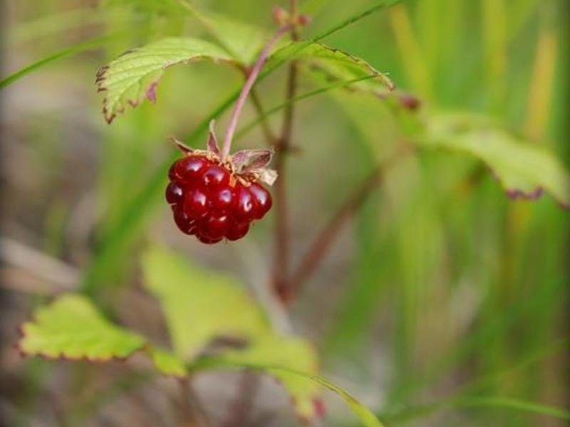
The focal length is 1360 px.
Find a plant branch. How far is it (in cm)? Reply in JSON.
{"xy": [338, 225], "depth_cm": 21.4}
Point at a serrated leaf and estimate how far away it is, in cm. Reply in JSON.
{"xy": [149, 70], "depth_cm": 14.9}
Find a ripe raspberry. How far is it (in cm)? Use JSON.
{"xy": [214, 199], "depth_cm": 14.8}
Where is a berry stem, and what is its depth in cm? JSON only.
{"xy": [249, 89], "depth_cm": 15.3}
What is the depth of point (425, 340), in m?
0.256
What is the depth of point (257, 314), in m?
0.215
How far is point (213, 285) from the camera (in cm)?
21.7
